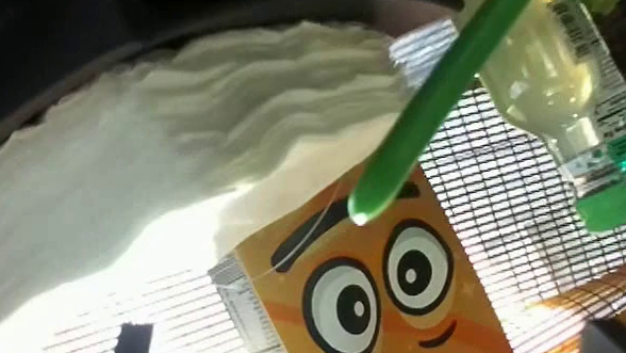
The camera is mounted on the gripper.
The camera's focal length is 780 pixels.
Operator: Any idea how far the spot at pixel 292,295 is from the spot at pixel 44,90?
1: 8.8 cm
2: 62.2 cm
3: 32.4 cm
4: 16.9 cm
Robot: 3
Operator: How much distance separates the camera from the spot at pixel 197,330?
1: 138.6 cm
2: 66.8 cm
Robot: 1
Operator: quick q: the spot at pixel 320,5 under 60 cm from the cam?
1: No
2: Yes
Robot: 2
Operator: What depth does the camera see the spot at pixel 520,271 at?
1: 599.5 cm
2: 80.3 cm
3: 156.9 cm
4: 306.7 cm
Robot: 3
